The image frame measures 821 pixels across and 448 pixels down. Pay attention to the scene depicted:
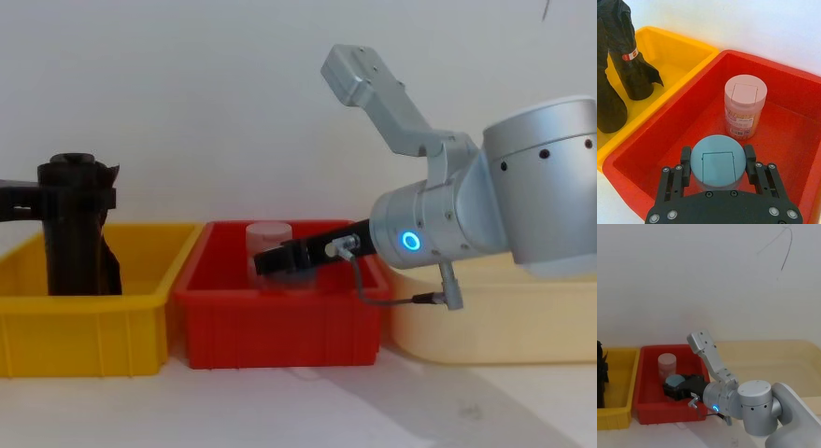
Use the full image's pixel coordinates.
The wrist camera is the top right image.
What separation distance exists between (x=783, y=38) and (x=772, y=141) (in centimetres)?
13.9

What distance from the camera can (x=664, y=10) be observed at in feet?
1.101

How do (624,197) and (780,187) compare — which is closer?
(780,187)

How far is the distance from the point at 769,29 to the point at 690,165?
0.202m

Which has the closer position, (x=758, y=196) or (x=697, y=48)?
(x=758, y=196)

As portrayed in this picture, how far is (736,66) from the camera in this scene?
294 millimetres

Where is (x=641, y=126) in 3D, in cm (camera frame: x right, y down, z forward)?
(-7.6, 1.6, 20.5)

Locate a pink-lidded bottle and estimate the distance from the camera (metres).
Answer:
(744, 105), 0.204 metres

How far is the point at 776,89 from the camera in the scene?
0.280 metres

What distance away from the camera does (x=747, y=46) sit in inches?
11.17

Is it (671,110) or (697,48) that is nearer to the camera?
(671,110)

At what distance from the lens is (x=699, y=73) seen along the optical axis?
25.9cm

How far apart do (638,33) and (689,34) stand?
0.337 feet

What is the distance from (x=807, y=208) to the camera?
0.142m

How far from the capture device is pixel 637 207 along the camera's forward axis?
15.0 cm

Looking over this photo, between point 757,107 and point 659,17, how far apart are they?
278 mm

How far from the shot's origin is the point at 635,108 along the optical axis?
31.6cm

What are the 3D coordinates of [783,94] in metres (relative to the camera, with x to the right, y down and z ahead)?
(0.113, -0.027, 0.278)
